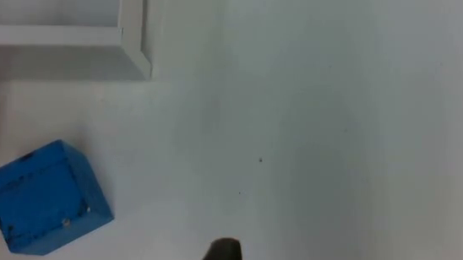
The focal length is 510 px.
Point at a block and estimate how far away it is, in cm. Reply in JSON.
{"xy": [49, 198], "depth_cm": 30.0}
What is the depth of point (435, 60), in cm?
37.5
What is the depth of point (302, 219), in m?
0.346
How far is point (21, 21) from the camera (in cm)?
37.9
